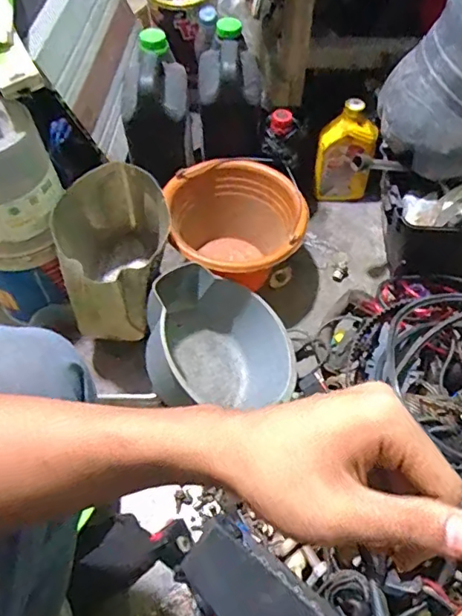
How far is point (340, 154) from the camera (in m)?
1.048
